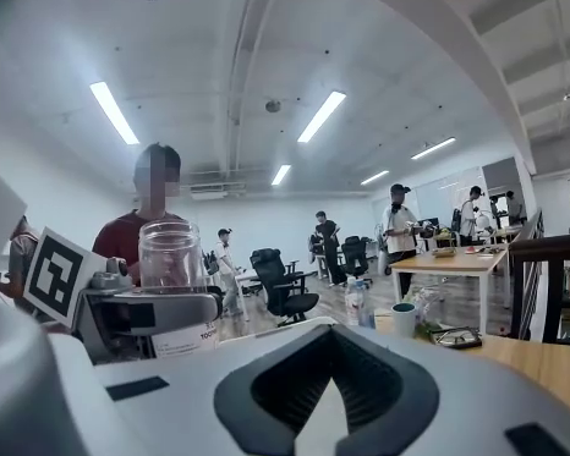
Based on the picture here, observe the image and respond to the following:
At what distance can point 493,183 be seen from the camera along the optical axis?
97.35 inches

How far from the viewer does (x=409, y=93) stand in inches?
95.91

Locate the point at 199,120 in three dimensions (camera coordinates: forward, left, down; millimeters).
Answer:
(2968, 1534, -1826)

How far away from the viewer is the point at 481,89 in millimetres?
1751

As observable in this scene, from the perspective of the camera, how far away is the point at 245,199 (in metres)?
5.511

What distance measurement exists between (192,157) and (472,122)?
6.706 metres

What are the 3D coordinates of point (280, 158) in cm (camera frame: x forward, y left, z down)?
(486.5, 15.7, -185.7)

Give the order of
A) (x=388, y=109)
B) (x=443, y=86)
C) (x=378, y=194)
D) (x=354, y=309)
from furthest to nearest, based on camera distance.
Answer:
1. (x=378, y=194)
2. (x=388, y=109)
3. (x=443, y=86)
4. (x=354, y=309)

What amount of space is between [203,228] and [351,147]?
4.598 m

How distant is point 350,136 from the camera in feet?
12.992

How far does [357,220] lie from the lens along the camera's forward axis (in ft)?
18.949

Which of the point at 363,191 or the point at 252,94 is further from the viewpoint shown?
the point at 363,191

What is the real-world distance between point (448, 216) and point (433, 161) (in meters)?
1.655

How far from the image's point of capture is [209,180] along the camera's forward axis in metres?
5.061

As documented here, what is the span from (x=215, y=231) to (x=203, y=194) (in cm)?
104.8

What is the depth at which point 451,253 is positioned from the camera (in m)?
1.313

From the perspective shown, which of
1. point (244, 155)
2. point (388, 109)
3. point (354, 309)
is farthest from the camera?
point (244, 155)

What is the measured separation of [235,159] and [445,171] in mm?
5487

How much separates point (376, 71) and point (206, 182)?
466.1 centimetres

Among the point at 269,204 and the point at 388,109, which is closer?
the point at 388,109

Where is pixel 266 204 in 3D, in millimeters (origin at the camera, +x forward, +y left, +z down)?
(5549, 567, -683)

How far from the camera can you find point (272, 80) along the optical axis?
2.409m

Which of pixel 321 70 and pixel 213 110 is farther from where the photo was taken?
pixel 213 110
